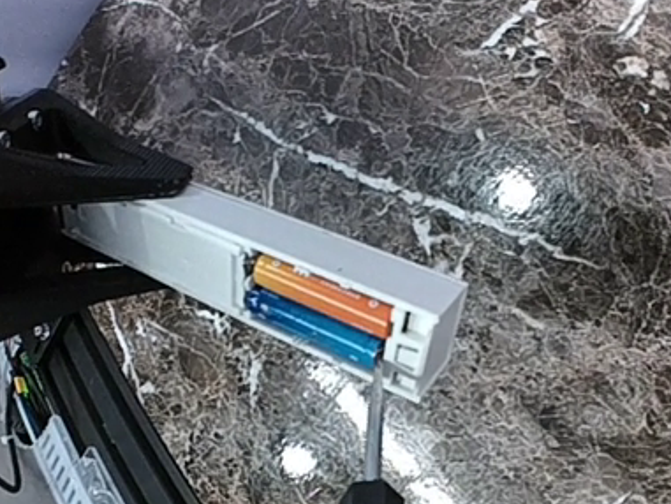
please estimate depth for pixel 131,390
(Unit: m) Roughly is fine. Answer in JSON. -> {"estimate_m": 0.38}
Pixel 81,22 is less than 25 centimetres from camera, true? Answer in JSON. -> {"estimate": false}
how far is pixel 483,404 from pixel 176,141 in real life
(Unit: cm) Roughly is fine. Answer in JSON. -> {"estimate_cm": 28}
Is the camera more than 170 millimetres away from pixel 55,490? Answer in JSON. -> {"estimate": true}
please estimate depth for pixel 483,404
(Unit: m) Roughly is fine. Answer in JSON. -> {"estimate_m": 0.26}
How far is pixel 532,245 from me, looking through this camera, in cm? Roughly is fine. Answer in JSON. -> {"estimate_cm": 26}
